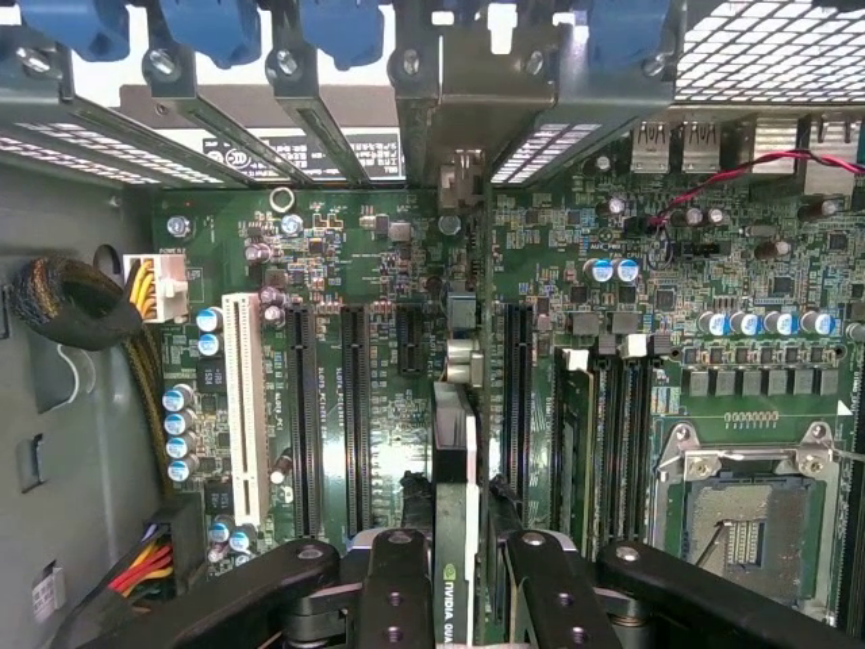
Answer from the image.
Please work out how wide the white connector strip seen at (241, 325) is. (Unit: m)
In reality, the white connector strip seen at (241, 325) is 0.012 m wide.

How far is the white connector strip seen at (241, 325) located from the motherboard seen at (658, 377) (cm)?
The motherboard seen at (658, 377) lies at a distance from the white connector strip seen at (241, 325) of about 15.9 cm.

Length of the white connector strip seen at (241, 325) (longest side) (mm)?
The object referred to as the white connector strip seen at (241, 325) is roughly 86 mm long.

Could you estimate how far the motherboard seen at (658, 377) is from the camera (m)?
The depth of the motherboard seen at (658, 377) is 0.208 m.

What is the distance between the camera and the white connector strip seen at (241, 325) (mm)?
Along the camera's viewing axis, the white connector strip seen at (241, 325) is 189 mm out.

